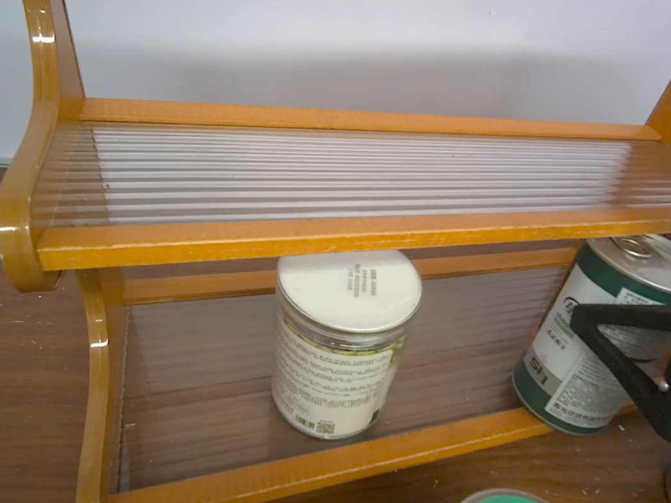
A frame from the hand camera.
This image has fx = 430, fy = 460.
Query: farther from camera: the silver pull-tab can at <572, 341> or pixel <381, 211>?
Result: silver pull-tab can at <572, 341>
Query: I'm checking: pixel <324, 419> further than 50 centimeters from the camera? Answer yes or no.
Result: no
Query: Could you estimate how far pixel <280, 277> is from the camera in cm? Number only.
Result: 24.0
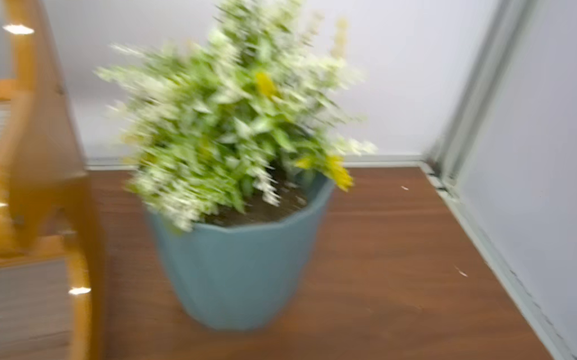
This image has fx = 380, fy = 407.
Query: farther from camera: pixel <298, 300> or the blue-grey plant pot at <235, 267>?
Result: pixel <298, 300>
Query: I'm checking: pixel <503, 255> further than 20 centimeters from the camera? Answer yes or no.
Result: yes
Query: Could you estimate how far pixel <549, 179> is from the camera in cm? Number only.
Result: 39.0
